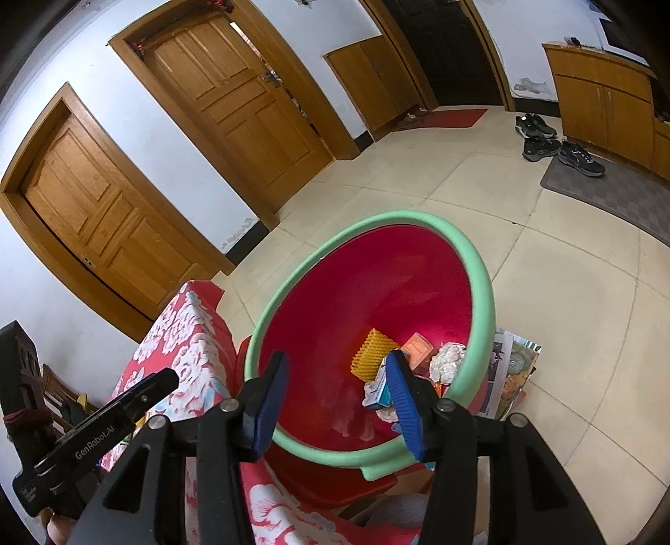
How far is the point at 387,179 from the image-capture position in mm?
1408

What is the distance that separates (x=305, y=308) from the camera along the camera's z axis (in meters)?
0.325

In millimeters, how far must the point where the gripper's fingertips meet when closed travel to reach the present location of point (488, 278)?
113

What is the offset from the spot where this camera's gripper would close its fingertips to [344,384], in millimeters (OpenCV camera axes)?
(12, 102, 240)

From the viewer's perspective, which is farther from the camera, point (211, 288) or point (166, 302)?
point (166, 302)

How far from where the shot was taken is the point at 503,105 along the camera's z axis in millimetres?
1338

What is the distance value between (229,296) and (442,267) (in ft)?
4.947

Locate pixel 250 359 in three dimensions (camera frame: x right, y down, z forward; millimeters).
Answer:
(-90, 72, 255)

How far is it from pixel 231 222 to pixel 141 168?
0.755 metres

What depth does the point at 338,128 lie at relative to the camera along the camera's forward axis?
1.694m

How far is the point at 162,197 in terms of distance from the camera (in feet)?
4.155

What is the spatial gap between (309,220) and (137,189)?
3.821 feet

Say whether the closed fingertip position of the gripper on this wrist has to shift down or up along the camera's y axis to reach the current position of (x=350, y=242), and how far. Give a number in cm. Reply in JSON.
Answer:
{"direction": "up", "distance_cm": 9.3}

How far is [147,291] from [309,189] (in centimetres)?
154.5

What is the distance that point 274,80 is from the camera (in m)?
1.494

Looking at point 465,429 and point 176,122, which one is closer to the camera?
point 465,429

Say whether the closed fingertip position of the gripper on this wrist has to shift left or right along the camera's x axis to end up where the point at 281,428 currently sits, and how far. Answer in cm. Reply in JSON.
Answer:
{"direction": "left", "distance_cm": 4.8}

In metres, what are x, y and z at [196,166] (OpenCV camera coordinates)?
(-0.882, -0.793, 1.312)

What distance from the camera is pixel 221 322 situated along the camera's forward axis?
43.0 centimetres

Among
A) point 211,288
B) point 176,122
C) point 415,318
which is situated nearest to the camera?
point 415,318

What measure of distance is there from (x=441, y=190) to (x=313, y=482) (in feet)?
4.041

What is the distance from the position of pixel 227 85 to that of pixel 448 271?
2.063 m

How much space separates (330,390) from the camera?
0.344m

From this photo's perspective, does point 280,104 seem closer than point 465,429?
No

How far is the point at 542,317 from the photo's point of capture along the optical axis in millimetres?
538

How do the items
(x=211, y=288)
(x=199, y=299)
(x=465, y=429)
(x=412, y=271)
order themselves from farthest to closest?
(x=211, y=288), (x=199, y=299), (x=412, y=271), (x=465, y=429)

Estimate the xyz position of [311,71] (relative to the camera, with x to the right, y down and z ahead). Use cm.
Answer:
(-18.1, -160.9, 136.6)
